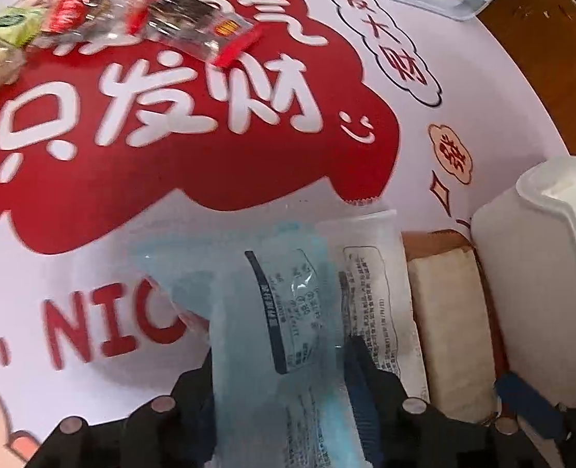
pixel 268,436 depth value: 9.3 cm.
the loose snacks at pixel 90,34 depth value: 15.6 cm.
the bench at pixel 28,287 depth value: 11.0 cm.
pixel 460,72 depth value: 30.5 cm.
the pale blue snack packet at pixel 281,329 depth value: 11.0 cm.
pixel 229,439 depth value: 8.6 cm.
